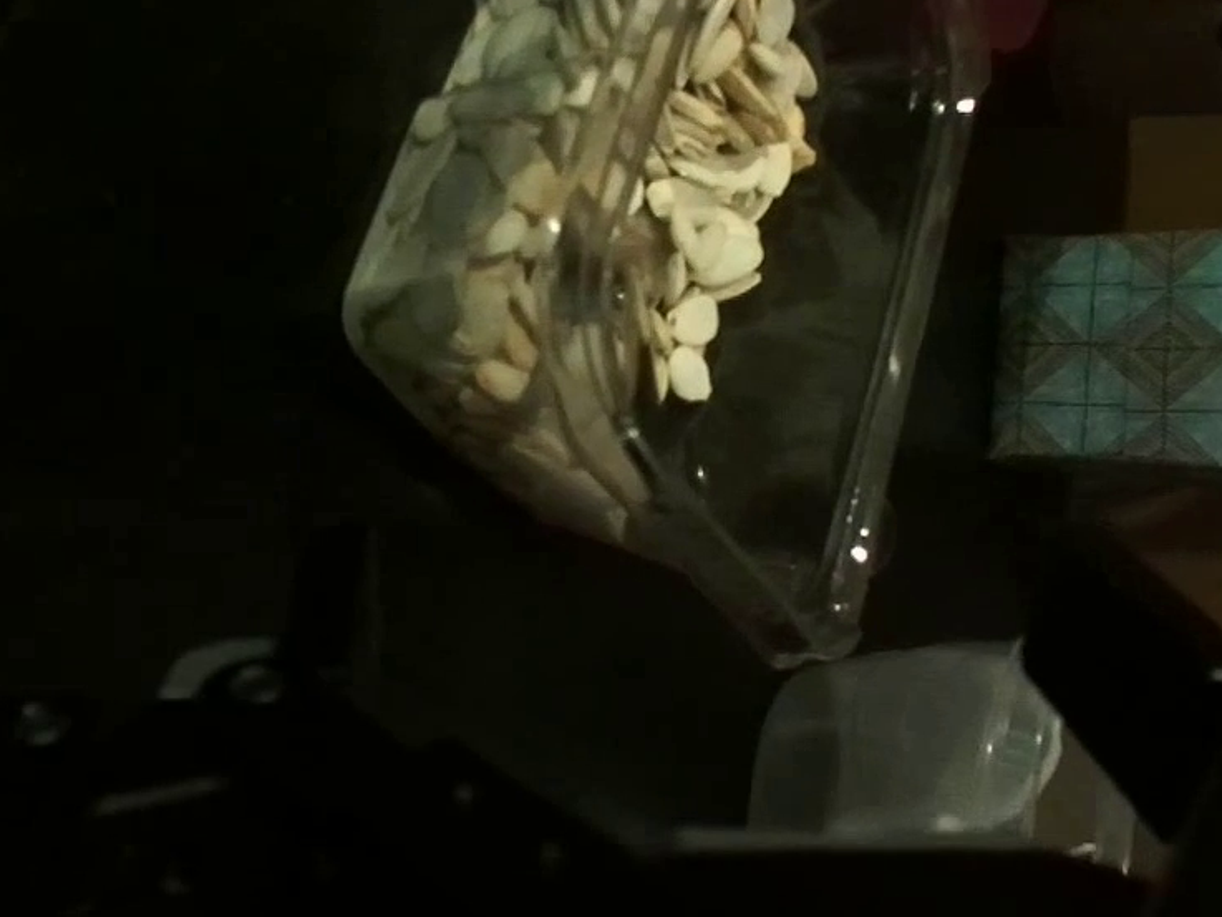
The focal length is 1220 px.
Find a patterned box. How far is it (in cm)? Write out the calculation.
Location: (1169, 327)
Edges: (1159, 466), (1176, 233)
Size in the image = √((1176 - 1159)² + (466 - 233)²) = 234 px
Real size ≈ 10.3 cm
Depth = focal length · real size / size in the image = 1220 · 10.3 / 234 = 53.7 cm
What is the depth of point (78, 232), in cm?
18.8
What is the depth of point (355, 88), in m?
0.23
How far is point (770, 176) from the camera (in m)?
0.30
